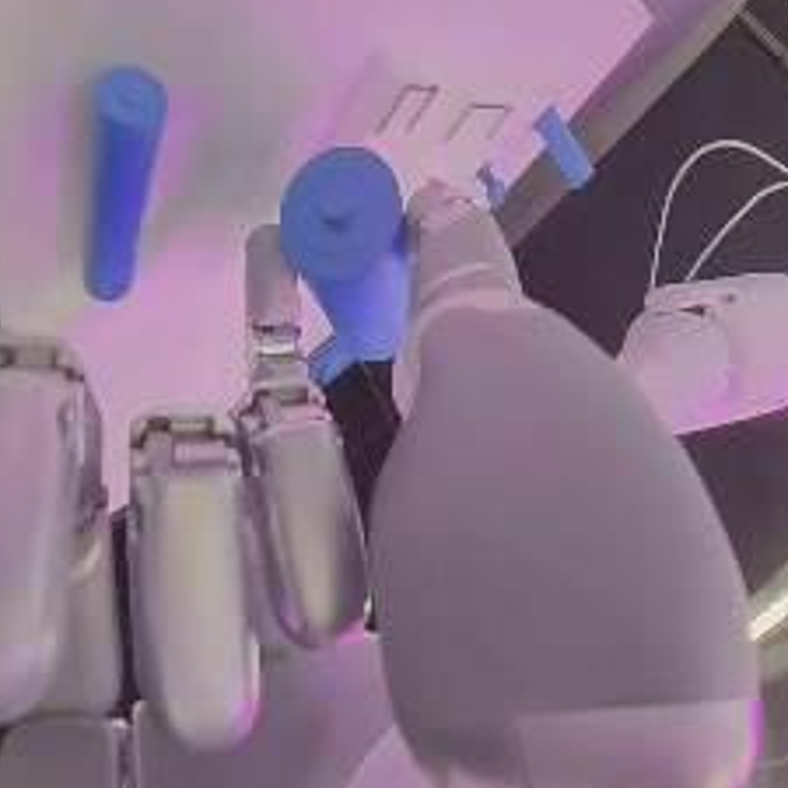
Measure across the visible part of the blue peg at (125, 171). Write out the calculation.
Real size ≈ 4.8 cm
Edge pixels: (119, 300), (131, 69)
Size in the image = sqrt((131 - 119)^2 + (300 - 69)^2) = 231 px
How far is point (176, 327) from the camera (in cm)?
17.5
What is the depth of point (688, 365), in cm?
34.8
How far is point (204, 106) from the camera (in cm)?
10.4
